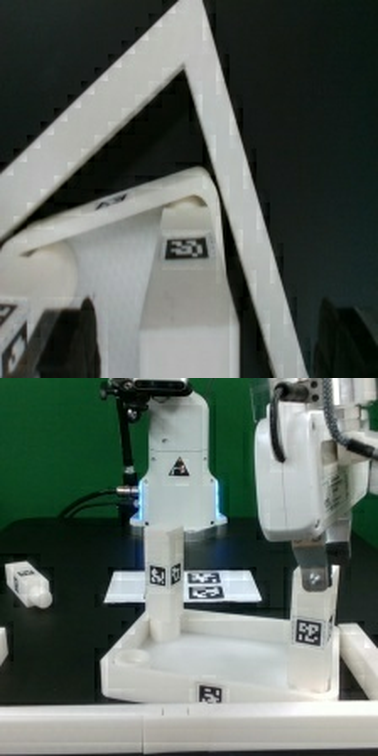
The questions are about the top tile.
Q: How far back from the lens is the tagged leg near (189, 296) in m?
A: approximately 0.093 metres
Q: Determine the distance from the surface at (44, 242) to the tagged leg near (189, 296). In m, please.
A: approximately 0.135 metres
Q: How far into the scene is the surface at (134, 309), counting from the camera in m?
A: approximately 0.212 metres
Q: Estimate depth: the surface at (345, 61). In m, please.
A: approximately 0.201 metres
Q: Are the camera and the surface at (265, 107) separated by more than 0.32 metres?
A: no
Q: The surface at (49, 63) — depth in m?
A: approximately 0.196 metres
